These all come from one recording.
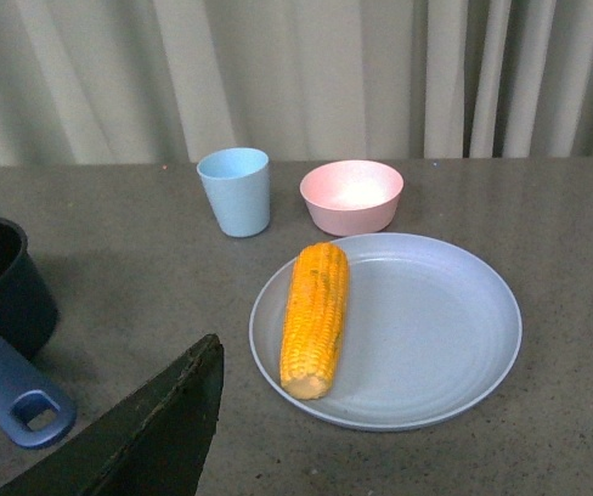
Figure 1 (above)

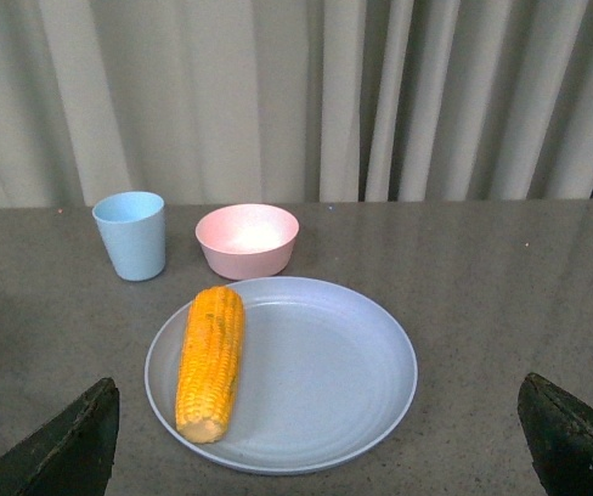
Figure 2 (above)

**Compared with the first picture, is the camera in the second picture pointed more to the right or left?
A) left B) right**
B)

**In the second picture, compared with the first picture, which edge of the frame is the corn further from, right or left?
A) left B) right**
B)

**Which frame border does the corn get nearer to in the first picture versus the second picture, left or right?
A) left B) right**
B)

